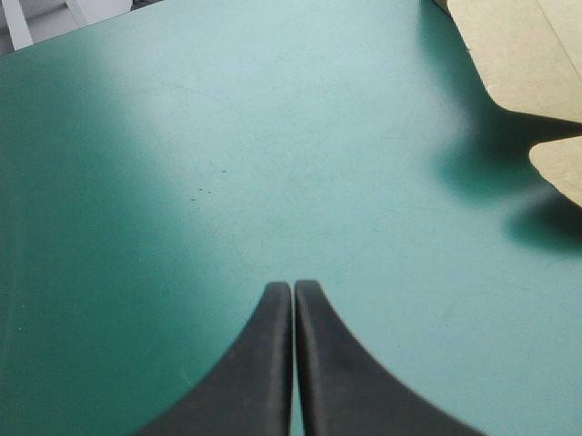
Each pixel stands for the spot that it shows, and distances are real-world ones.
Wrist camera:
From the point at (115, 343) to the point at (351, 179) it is 0.244 m.
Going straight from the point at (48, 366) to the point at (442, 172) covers 0.364 m.
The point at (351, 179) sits 0.427 m from the camera.
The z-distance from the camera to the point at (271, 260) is 0.376 m.
